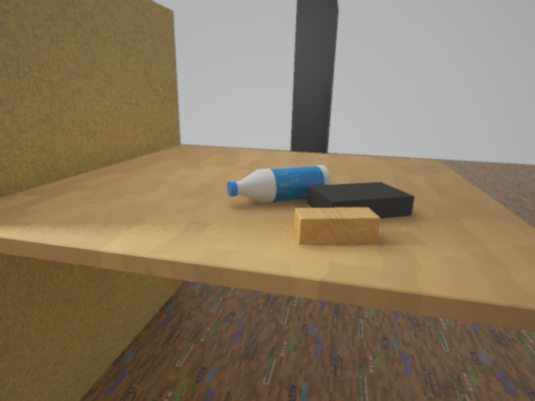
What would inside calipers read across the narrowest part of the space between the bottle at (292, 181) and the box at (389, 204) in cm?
~0.7cm
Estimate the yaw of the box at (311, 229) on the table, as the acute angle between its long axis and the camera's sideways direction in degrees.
~5°
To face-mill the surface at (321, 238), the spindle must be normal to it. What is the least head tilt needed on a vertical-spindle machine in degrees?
~90°
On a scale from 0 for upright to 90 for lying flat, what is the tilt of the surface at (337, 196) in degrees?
~90°
